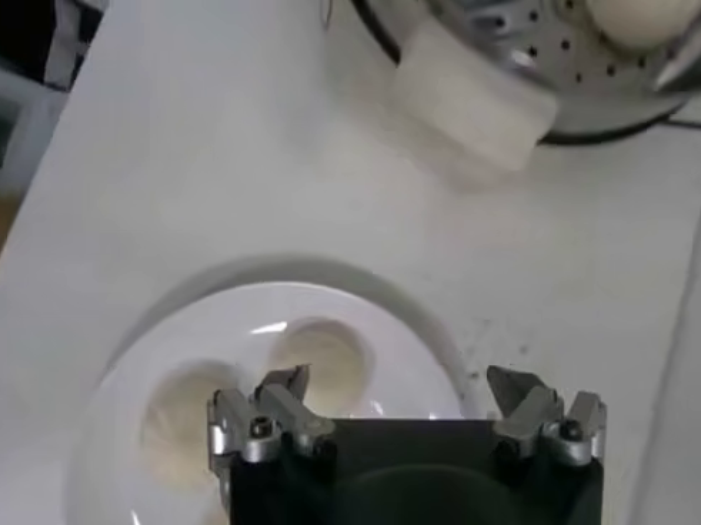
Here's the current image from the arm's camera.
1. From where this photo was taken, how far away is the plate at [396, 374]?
Roughly 405 millimetres.
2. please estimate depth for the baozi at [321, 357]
Roughly 401 millimetres.
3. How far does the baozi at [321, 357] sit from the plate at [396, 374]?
Roughly 65 millimetres.
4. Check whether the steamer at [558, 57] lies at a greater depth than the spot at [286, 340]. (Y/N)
N.
